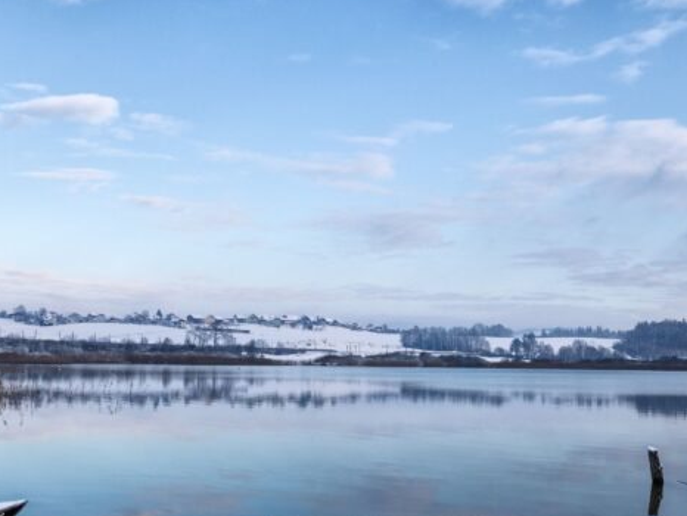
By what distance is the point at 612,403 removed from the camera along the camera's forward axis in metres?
69.5

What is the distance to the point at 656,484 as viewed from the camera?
86.2 feet

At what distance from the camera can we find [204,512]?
21.2m

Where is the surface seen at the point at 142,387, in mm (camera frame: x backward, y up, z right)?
(-79037, -11538, -17828)

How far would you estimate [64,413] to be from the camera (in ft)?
156

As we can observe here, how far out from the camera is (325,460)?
31733 millimetres

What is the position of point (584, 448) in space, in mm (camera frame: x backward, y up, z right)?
(-36828, -8181, 10315)

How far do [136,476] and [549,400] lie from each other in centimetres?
5129

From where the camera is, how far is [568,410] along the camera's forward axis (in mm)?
60265

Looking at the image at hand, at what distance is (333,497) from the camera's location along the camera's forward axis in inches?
946

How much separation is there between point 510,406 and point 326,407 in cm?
1411

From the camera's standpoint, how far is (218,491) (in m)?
24.5

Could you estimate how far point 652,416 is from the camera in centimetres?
5567

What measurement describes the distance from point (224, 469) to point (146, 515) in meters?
8.29

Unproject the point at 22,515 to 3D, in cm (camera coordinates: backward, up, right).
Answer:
(-2075, -600, -743)
